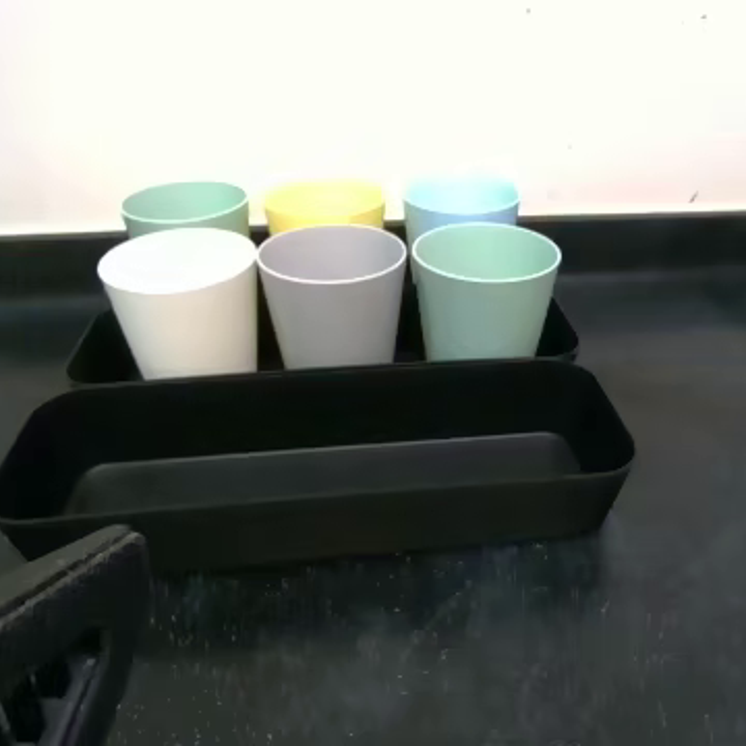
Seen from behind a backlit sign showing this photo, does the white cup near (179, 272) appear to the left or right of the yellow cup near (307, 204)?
Right.
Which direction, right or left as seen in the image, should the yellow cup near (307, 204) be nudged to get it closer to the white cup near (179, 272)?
Left.
